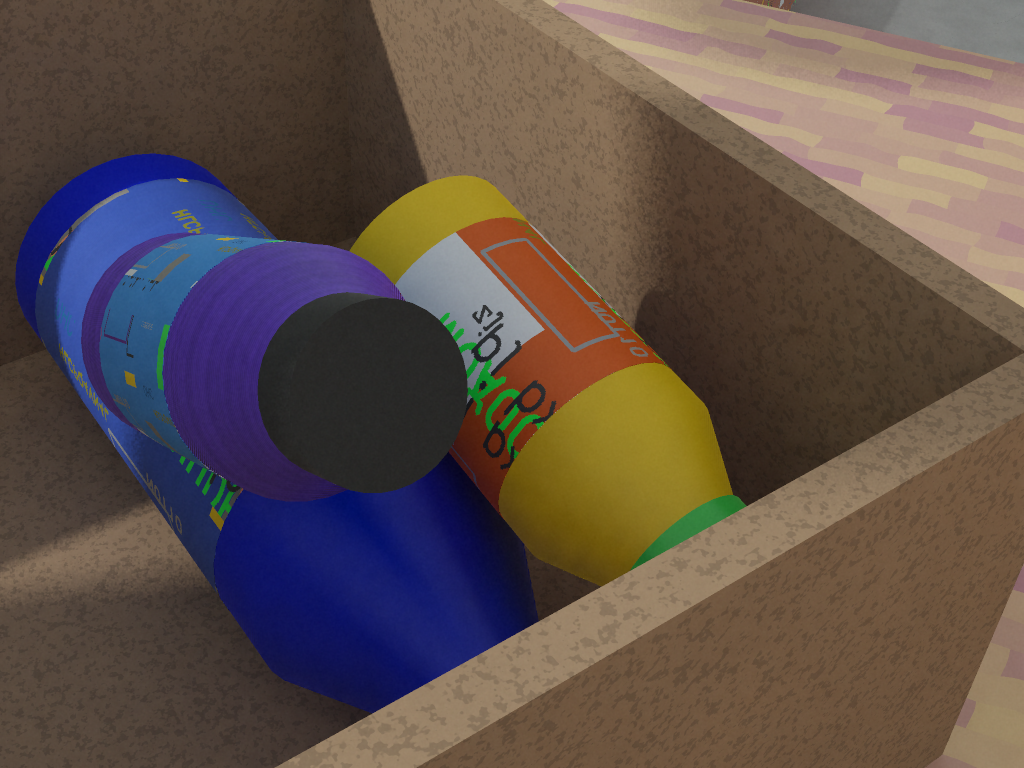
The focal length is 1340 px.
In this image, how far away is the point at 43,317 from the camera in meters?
0.35

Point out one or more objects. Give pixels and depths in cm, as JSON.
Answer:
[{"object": "bottle", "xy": [553, 387], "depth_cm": 25.5}]

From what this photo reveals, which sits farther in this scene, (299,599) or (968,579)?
(299,599)

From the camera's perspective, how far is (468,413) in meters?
0.26

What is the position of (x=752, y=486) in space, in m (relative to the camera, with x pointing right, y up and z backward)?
(0.057, -0.024, -0.318)

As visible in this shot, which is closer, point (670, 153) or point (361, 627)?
point (361, 627)

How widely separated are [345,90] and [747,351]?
0.588ft

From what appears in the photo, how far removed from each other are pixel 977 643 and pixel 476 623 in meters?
0.10

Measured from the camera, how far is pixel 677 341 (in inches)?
12.65

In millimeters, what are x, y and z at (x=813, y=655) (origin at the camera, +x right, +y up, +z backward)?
(51, -46, -228)

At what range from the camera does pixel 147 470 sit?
31.5 centimetres

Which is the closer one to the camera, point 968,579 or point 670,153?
point 968,579

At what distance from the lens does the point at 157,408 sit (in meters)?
0.23

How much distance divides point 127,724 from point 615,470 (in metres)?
0.14

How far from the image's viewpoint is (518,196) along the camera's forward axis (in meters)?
0.36

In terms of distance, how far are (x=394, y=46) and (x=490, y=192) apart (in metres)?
0.11

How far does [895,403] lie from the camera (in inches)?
10.50

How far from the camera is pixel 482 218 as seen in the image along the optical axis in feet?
0.92
